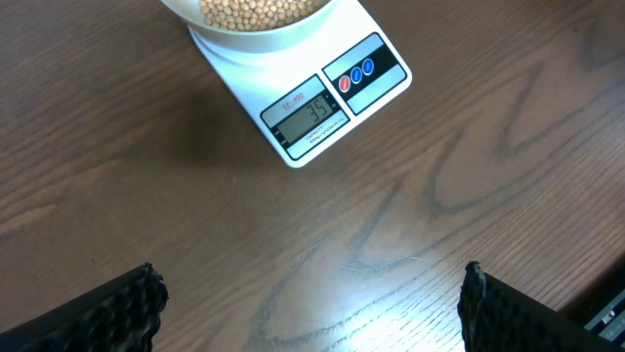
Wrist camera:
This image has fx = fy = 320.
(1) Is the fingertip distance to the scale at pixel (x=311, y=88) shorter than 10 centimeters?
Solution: no
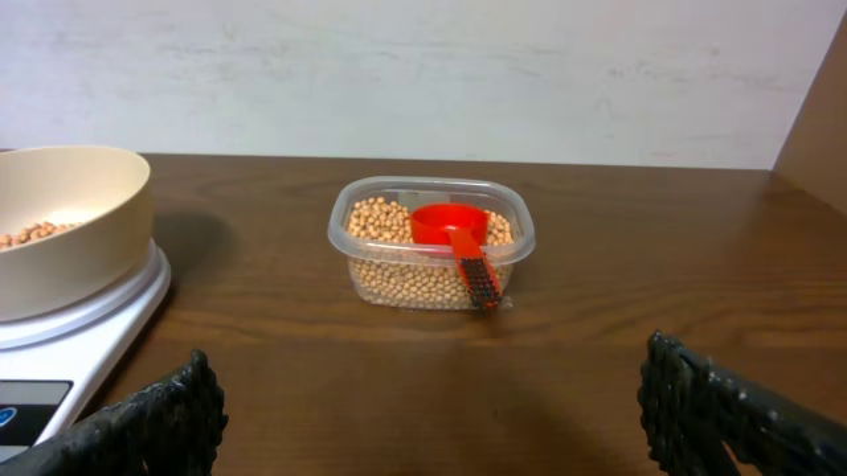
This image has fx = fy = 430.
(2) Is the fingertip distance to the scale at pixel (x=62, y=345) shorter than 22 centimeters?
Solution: no
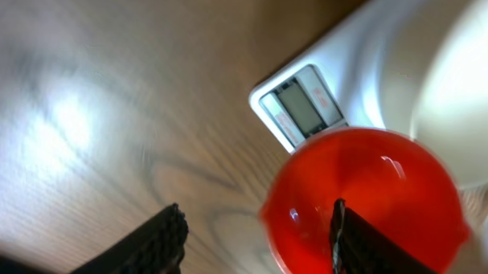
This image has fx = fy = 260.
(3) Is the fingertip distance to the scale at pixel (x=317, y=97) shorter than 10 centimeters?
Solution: no
